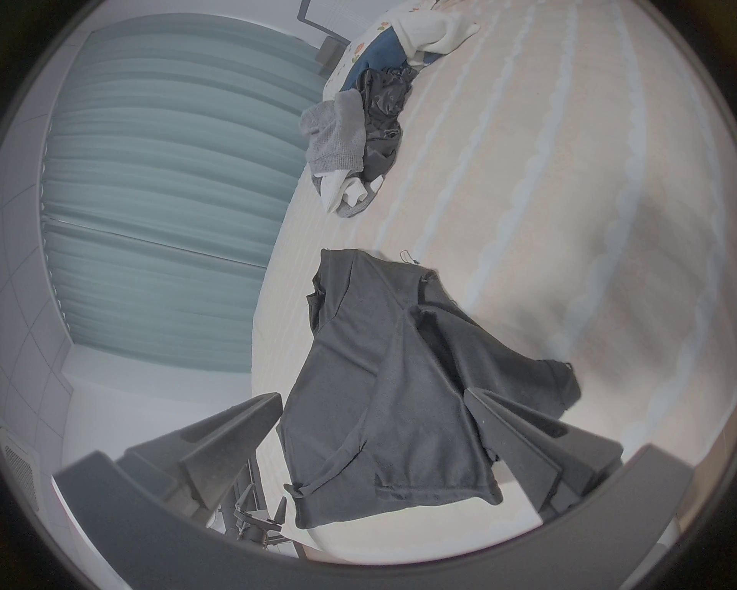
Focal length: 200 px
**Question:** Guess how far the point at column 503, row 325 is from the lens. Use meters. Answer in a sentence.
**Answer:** It's roughly 0.127 metres from the lens.

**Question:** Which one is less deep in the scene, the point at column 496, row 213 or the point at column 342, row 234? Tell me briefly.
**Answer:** The point at column 496, row 213, it seems.

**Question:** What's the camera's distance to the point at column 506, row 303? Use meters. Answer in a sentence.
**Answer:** It's 0.127 metres away.

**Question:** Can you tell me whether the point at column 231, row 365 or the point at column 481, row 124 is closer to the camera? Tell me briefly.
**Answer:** The point at column 481, row 124, I think.

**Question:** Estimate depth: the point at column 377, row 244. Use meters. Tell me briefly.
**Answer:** Around 0.270 metres.

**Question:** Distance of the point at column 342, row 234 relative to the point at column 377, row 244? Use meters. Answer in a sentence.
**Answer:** The distance is about 0.122 metres.

